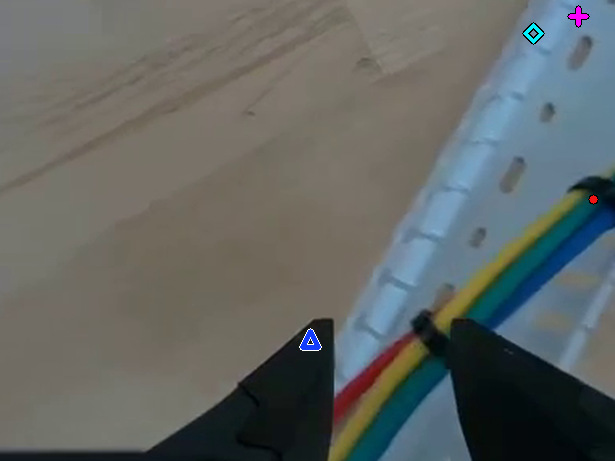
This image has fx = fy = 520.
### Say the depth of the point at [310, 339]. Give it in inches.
3.7 in.

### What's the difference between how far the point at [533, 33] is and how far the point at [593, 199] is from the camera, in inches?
2.2 in.

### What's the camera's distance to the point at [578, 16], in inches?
7.0 in.

